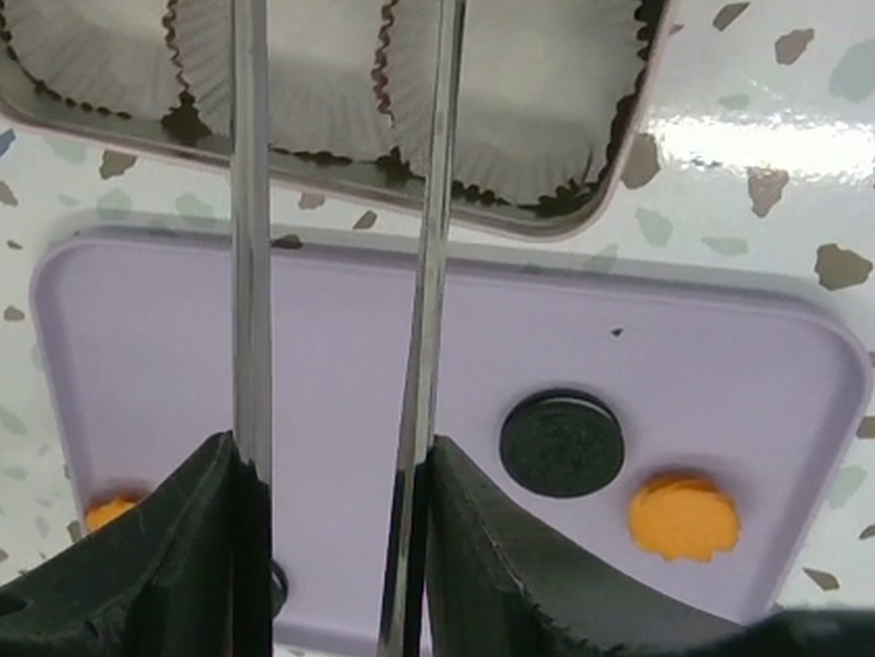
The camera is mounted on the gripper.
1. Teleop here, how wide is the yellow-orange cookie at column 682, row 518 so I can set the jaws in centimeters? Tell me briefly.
Around 3.8 cm across.
